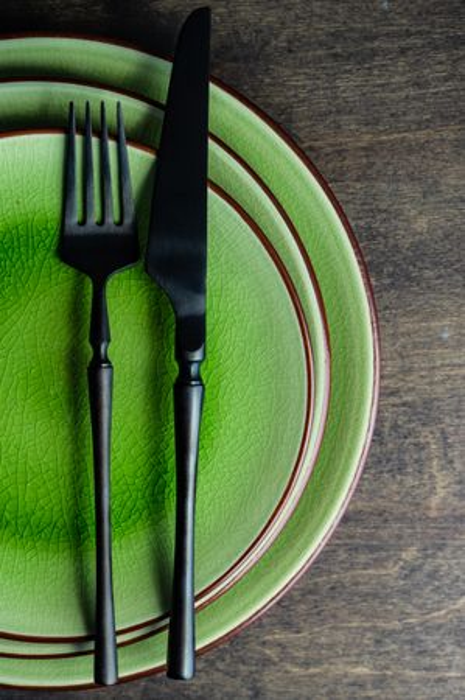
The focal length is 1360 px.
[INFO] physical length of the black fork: 21 centimetres
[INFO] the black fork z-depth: 49 centimetres
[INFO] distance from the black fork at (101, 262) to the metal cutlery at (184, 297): 3 centimetres
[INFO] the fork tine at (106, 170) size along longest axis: 4 centimetres
